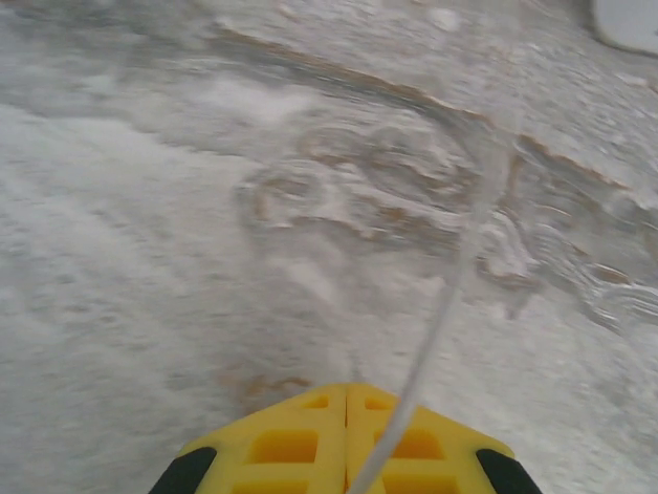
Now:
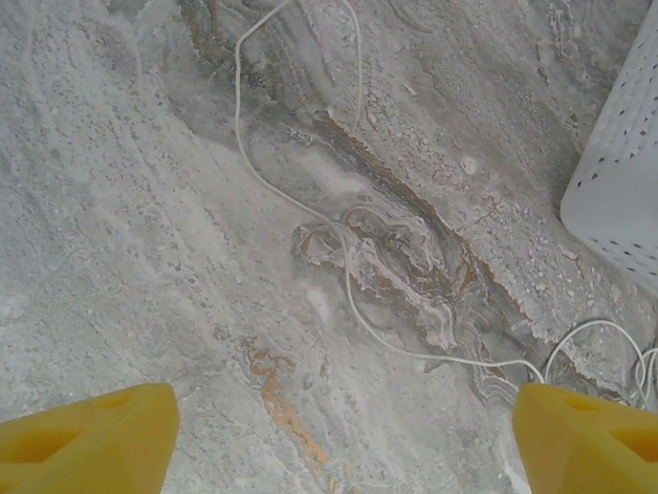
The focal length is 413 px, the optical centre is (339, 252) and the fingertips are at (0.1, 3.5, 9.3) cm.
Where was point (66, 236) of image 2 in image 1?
out of view
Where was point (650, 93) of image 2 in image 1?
out of view
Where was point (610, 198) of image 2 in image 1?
out of view
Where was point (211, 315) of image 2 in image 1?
[155, 357]
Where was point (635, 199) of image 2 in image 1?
out of view
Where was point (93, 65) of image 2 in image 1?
out of view
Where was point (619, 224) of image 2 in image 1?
out of view
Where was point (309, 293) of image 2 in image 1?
[290, 270]
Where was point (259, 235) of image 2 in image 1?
[186, 218]
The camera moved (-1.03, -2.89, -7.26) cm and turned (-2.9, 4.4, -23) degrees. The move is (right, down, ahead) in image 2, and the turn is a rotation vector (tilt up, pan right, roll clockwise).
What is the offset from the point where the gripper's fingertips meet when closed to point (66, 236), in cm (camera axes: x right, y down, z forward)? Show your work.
Same point in image 1: out of view, so can't triangulate
Estimated depth ≈ 17.4 cm
Right of the camera ≈ -11.7 cm
Down from the camera ≈ -0.7 cm
Offset = (right, down, depth) - fingertips = (-11.7, -0.7, 17.4) - (0.1, 3.5, 9.3) = (-11.8, -4.2, 8.1) cm
Between the fingers? no
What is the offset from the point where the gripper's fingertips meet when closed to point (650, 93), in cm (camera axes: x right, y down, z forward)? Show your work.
Same point in image 1: out of view, so can't triangulate
Estimated depth ≈ 19.9 cm
Right of the camera ≈ 15.2 cm
Down from the camera ≈ -7.8 cm
Offset = (right, down, depth) - fingertips = (15.2, -7.8, 19.9) - (0.1, 3.5, 9.3) = (15.1, -11.3, 10.6) cm
Between the fingers? no
